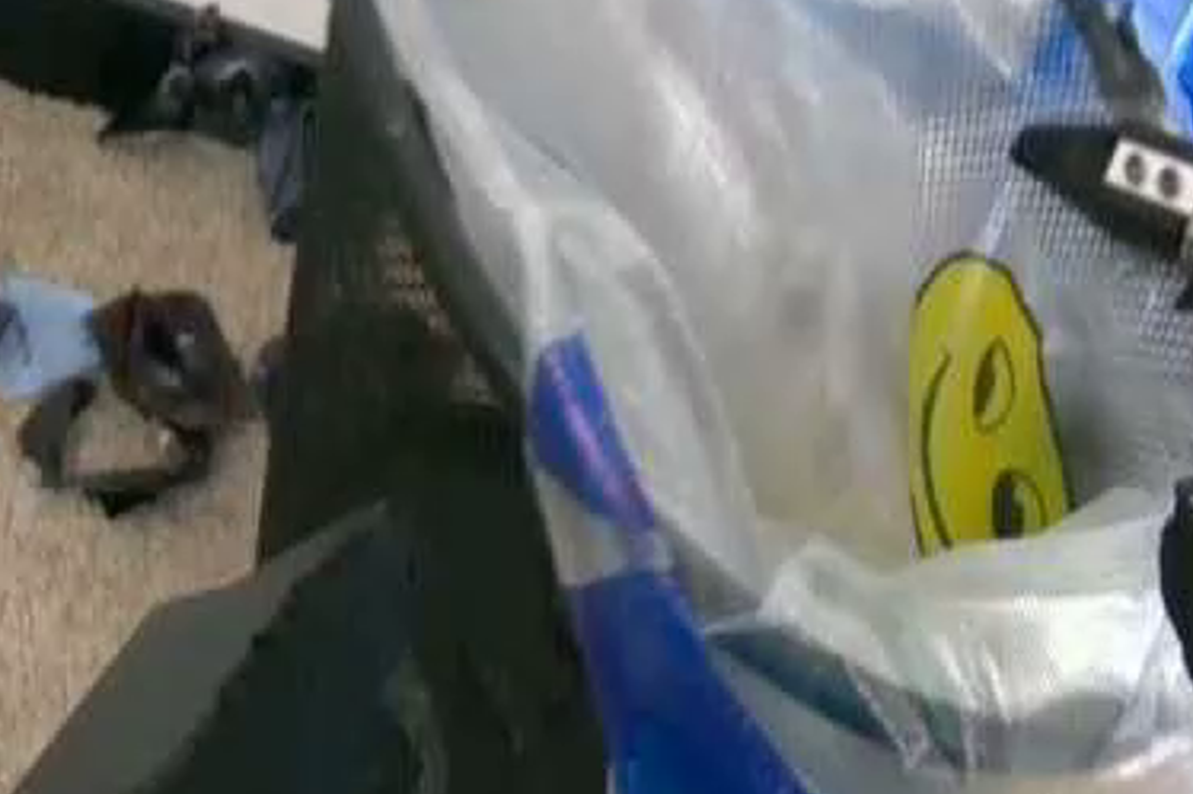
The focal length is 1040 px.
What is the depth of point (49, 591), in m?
0.373
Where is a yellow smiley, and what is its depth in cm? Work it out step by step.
Position in the image: (984, 444)
Opposite edges: (910, 410), (1045, 387)
Size in pixels = sqrt((1045 - 910)^2 + (410 - 387)^2) = 137 px
Real size ≈ 4.1 cm
Distance = focal length * real size / size in pixels = 1040 * 4.1 / 137 = 31.1 cm
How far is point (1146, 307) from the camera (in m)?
0.291
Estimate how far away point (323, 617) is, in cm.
10.8
